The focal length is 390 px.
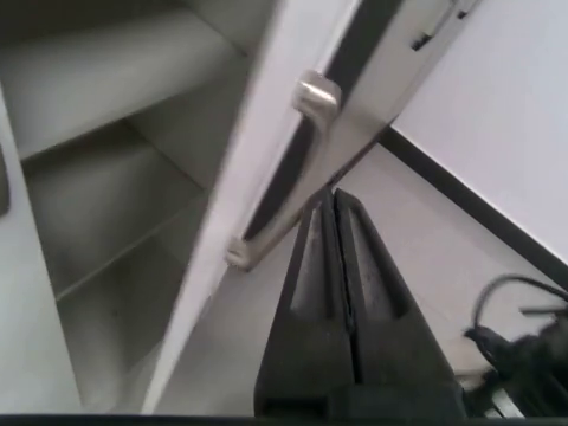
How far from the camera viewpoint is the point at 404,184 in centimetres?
119.7

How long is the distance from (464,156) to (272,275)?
698mm

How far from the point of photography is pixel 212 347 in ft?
2.527

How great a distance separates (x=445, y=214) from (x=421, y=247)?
0.174 meters

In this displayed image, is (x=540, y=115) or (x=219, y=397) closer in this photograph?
(x=219, y=397)

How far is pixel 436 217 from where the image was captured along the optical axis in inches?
46.55

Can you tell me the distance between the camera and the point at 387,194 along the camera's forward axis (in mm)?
1172

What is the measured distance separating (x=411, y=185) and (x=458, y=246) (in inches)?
9.36

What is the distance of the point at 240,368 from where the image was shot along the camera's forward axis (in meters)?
0.765

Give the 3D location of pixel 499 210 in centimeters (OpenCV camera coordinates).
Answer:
(66.6, -0.9, 114.8)

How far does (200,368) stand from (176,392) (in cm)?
5.9

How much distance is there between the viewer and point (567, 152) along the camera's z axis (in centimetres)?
102.8

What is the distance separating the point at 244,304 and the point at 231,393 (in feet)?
0.606

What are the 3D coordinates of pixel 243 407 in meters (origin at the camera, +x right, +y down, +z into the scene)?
(-0.077, 0.366, 0.716)

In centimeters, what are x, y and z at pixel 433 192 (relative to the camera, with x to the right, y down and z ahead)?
(48.6, -6.7, 122.5)

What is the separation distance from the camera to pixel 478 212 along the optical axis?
1199mm

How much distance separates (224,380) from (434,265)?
66.5cm

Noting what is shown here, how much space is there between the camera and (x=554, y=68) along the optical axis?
3.171 feet

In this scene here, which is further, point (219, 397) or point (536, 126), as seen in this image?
point (536, 126)

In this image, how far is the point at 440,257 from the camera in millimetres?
1096
